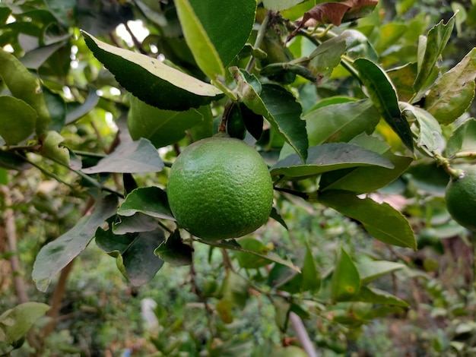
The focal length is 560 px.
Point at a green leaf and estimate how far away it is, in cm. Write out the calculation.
Position in the image: (152, 78)
Opposite edges: (82, 33), (208, 102)
Size in pixels = sqrt((208 - 82)^2 + (102 - 33)^2) = 144 px
Actual size: about 8.0 cm
Depth = focal length * actual size / size in pixels = 560 * 8.0 / 144 = 31.1 cm
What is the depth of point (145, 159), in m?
0.368
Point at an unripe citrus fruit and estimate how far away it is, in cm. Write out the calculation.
Position in the image: (220, 189)
Opposite edges: (169, 174), (271, 204)
Size in pixels = sqrt((271 - 169)^2 + (204 - 174)^2) = 106 px
Actual size: about 6.1 cm
Depth = focal length * actual size / size in pixels = 560 * 6.1 / 106 = 32.2 cm
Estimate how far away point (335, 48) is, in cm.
33.6
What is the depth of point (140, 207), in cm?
32.9
